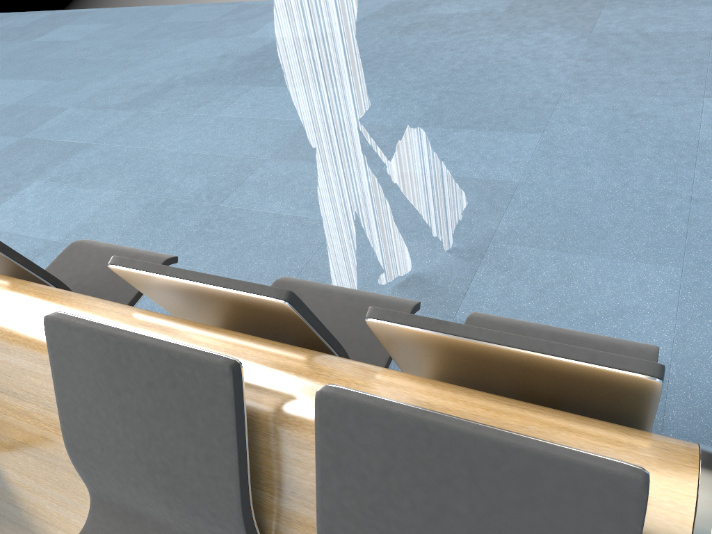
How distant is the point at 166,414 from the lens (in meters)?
1.17

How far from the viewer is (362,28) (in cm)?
522

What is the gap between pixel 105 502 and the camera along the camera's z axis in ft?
4.69

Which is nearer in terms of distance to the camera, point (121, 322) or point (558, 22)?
point (121, 322)

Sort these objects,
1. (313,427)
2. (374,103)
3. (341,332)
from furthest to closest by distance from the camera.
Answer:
(374,103)
(341,332)
(313,427)

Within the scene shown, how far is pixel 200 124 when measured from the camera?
13.8ft

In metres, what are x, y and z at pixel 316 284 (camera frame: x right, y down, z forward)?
(-0.13, 0.06, 1.98)

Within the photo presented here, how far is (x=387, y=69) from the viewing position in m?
4.39

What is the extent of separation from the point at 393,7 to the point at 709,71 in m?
2.88

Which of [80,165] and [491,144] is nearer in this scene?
[491,144]

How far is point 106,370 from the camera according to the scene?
1219 millimetres

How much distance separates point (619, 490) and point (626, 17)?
14.6 feet

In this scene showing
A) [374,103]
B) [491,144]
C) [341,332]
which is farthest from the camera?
[374,103]

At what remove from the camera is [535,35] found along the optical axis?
4.42 m

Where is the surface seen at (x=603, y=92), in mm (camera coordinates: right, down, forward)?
(1423, -1003, 3549)

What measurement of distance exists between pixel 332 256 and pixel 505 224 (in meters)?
0.89

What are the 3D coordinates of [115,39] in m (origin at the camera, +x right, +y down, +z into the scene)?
(-2.46, -2.33, 6.30)

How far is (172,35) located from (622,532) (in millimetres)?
6250

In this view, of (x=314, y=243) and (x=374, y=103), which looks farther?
(x=374, y=103)

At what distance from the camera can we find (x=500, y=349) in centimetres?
100

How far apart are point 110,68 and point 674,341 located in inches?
205

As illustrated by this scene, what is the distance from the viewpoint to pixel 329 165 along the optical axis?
6.85ft

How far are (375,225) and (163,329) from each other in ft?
3.80
